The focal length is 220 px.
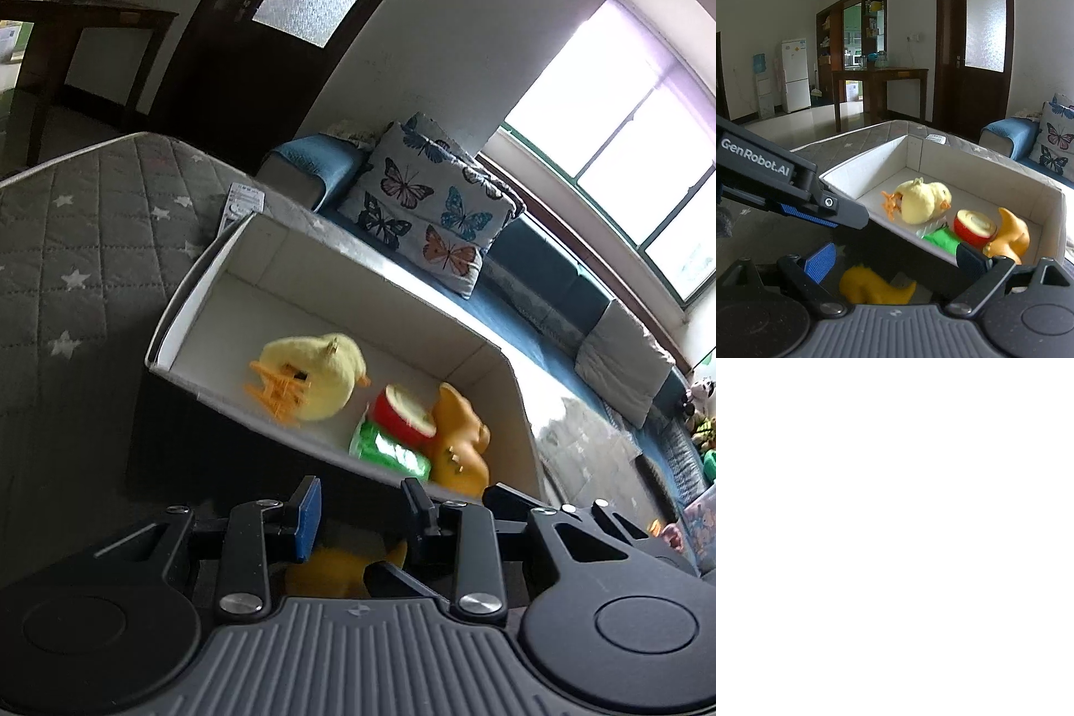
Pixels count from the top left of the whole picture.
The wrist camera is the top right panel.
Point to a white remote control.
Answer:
[936,139]

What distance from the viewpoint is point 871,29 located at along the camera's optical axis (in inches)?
107.94

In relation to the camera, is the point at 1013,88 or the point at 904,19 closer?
the point at 1013,88

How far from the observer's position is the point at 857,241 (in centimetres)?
26.4

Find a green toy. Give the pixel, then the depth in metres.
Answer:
(940, 238), 0.230 metres

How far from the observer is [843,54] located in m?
3.70

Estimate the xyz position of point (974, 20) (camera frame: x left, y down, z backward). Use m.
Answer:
(-0.853, -1.740, -1.810)

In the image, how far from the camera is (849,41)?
3.65 metres

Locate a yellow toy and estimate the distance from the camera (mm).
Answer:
(875, 288), 174 mm

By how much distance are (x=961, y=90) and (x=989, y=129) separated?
1295mm

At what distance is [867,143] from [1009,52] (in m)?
1.73

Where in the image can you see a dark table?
[878,84]

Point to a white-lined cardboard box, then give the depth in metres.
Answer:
(984, 170), 0.316 metres

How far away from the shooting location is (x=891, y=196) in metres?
0.27

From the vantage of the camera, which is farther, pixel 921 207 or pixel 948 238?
pixel 921 207

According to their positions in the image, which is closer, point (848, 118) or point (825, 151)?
point (825, 151)

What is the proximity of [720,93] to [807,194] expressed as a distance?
4.62 metres

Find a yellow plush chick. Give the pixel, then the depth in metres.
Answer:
(922,202), 0.261 metres

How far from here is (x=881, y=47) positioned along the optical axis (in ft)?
9.20

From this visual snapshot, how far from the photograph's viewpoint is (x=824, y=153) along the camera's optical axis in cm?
50.3

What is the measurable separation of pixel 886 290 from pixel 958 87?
242.7 centimetres

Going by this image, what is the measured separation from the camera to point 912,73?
2147mm

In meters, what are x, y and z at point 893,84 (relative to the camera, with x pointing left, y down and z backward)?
(0.014, -1.231, -2.672)
